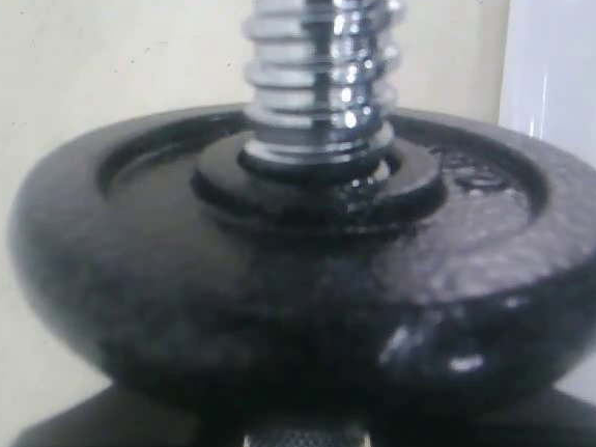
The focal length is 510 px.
Question: What's the camera depth reading for pixel column 516, row 61 in metres?
Answer: 0.226

Question: How far does the camera sit from pixel column 429, row 75 in metres?
Answer: 0.229

Question: In this picture, how far from the camera is pixel column 498, row 89 in metres?
Answer: 0.223

Question: i need the depth for pixel column 537, row 38
Measure in metres.
Answer: 0.228

